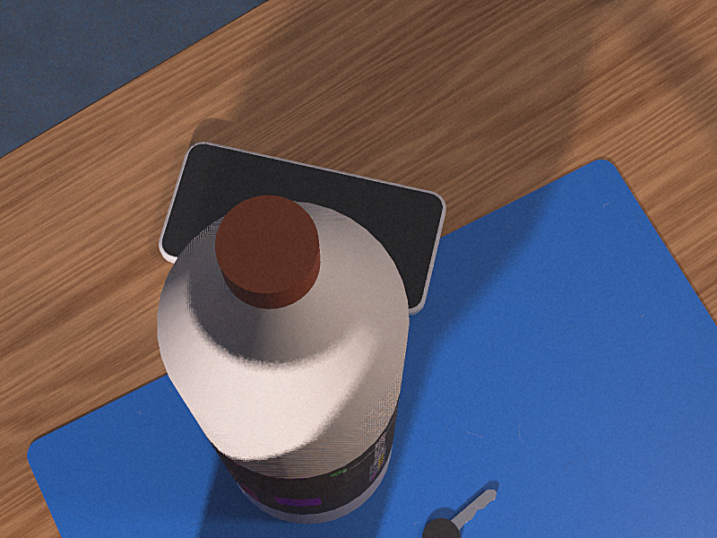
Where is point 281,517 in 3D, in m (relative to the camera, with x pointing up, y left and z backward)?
(-0.127, 0.039, -0.629)

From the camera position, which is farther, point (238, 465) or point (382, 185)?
point (382, 185)

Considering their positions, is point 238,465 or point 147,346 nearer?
point 238,465

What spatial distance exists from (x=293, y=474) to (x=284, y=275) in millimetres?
151

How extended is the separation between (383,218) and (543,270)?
3.66 inches

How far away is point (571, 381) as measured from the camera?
660mm

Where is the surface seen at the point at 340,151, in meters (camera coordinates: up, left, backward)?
(0.067, 0.010, -0.704)

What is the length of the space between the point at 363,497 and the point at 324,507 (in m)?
0.039

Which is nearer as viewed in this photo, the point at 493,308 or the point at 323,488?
the point at 323,488

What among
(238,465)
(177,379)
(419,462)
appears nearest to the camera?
(177,379)

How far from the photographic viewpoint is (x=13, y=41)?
1.664 metres

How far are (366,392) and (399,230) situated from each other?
272mm

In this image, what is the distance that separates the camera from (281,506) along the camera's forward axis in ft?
1.893

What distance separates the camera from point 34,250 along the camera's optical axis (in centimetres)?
68.5

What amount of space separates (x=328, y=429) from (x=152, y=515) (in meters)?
0.254

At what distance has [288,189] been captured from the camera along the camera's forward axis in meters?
0.686

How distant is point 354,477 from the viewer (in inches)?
21.09

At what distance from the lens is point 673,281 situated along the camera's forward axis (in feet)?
2.224

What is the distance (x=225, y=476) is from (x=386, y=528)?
0.290 feet

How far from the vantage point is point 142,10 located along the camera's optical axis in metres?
1.679

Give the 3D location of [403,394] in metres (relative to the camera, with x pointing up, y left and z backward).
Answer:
(-0.067, -0.024, -0.658)

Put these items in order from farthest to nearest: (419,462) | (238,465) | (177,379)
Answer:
1. (419,462)
2. (238,465)
3. (177,379)

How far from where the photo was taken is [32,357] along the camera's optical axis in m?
0.666
